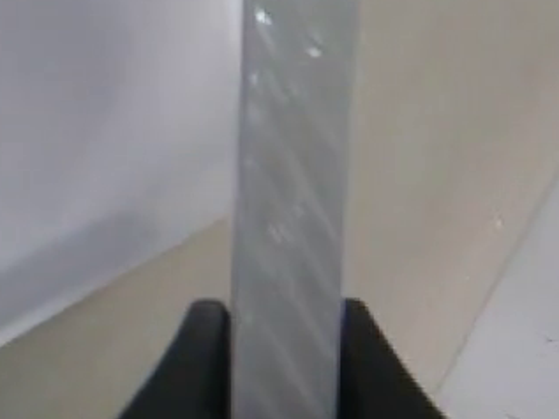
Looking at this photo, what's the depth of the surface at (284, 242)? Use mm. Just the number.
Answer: 91
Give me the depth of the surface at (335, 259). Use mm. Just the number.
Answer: 92
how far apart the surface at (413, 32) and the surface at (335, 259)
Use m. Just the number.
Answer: 0.356
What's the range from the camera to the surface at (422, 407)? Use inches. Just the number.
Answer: 3.6
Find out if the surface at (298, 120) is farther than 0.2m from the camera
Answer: no
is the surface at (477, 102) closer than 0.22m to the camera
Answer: no
